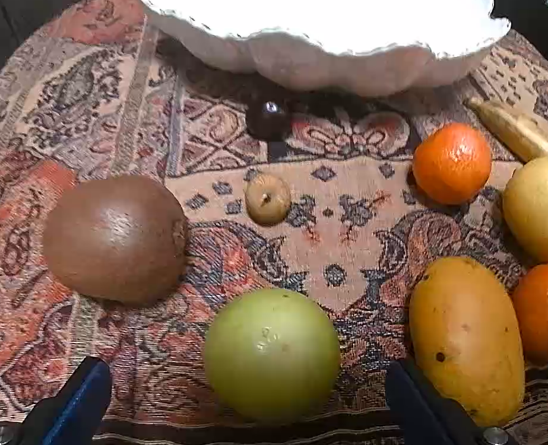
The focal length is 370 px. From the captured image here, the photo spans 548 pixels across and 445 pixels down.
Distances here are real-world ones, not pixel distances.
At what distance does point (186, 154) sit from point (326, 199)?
8.2cm

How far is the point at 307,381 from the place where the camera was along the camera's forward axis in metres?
0.11

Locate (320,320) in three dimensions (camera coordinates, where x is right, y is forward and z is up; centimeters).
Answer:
(1.6, 11.8, -3.2)

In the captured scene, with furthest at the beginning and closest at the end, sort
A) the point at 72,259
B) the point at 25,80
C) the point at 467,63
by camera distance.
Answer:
the point at 25,80 > the point at 467,63 > the point at 72,259

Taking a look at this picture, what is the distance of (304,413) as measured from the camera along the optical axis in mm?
111

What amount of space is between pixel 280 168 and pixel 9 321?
165 mm

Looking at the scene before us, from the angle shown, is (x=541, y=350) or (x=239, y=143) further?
(x=239, y=143)

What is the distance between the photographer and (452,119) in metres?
0.23

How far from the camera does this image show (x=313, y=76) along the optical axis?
18.8 cm

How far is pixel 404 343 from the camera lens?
14.7 centimetres

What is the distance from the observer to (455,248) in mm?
176

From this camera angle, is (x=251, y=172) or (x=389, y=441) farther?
(x=251, y=172)

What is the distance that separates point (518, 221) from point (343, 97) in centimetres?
13.7

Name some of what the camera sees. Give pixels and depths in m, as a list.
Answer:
- green apple (271, 354): 0.106 m
- white bowl (371, 62): 0.171 m

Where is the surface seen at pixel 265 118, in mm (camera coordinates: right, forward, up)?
(-4, 200, 59)

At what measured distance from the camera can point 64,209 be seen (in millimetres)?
127

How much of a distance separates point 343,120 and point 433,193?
0.249 feet

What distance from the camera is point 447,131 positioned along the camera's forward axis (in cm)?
16.8
